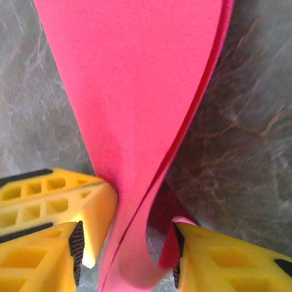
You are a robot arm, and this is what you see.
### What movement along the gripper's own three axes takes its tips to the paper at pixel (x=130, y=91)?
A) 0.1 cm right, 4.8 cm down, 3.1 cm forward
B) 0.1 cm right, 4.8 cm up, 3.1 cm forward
B)

